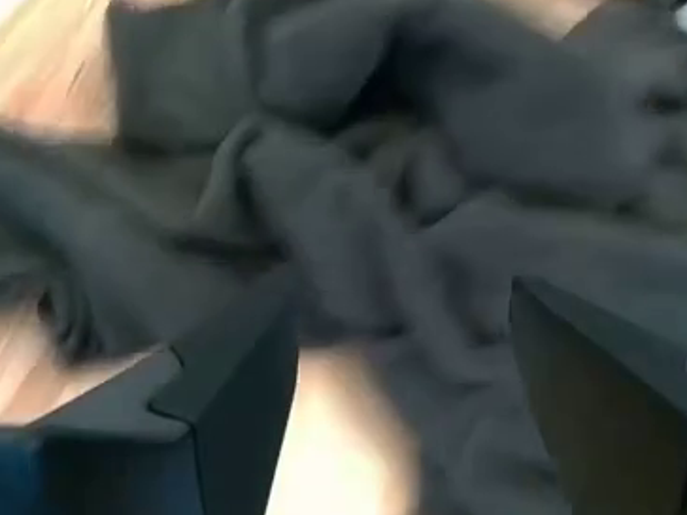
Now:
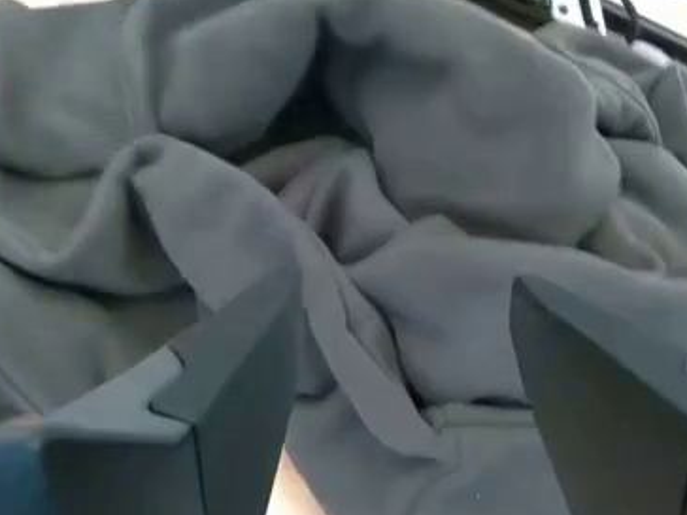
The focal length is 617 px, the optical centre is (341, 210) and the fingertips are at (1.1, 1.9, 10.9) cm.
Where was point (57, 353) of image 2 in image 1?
[194, 297]
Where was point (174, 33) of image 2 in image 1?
[267, 29]
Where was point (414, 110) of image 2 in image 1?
[473, 98]
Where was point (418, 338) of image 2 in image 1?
[477, 291]
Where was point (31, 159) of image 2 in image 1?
[158, 138]
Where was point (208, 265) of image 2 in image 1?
[307, 230]
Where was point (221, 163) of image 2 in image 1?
[313, 139]
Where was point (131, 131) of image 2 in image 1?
[237, 113]
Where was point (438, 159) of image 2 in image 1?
[496, 141]
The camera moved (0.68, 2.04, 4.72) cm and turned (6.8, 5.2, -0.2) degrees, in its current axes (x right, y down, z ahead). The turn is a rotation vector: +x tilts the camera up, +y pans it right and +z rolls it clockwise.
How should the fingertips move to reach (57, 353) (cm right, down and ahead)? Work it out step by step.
Same point in image 1: (194, 297)
Lens distortion: small
With the camera's turn undone = (194, 297) rotated by (-6.8, -5.2, 0.2) degrees = (128, 376)
Disparity in x = 128 - 57 = 71 px
Pixels from centre = 128 - 341 = -213 px
Depth = (focal length · move right - pixels from centre · move ahead) / disparity = (617 · 0.68 - (-213) · 4.72) / 71 = (419.56 - (-1005.36)) / 71 = 1424.92 / 71 = 20.1 cm
Right of the camera = (x - centre x) · depth / focal length = (57 - 341) · 20.1 / 617 = -9.3 cm
Down from the camera = (y - centre y) · depth / focal length = (353 - 210) · 20.1 / 617 = 4.7 cm
Offset = (right, down, depth) - fingertips = (-9.3, 4.7, 20.1) - (1.1, 1.9, 10.9) = (-10.4, 2.8, 9.2) cm
Between the fingers? no
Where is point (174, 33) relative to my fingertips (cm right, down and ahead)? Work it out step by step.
Same point in image 1: (267, 29)
Lens distortion: small
With the camera's turn undone = (267, 29) rotated by (-6.8, -5.2, 0.2) degrees = (213, 104)
Disparity in y = 104 - 33 = 71 px
Pixels from centre = 104 - 210 = -106 px
Depth = (focal length · move down - pixels from centre · move ahead) / disparity = (617 · 2.04 - (-106) · 4.72) / 71 = (1258.68 - (-500.32)) / 71 = 1759 / 71 = 24.8 cm
Right of the camera = (x - centre x) · depth / focal length = (174 - 341) · 24.8 / 617 = -6.7 cm
Down from the camera = (y - centre y) · depth / focal length = (33 - 210) · 24.8 / 617 = -7.1 cm
Offset = (right, down, depth) - fingertips = (-6.7, -7.1, 24.8) - (1.1, 1.9, 10.9) = (-7.8, -9.0, 13.9) cm
Between the fingers? no
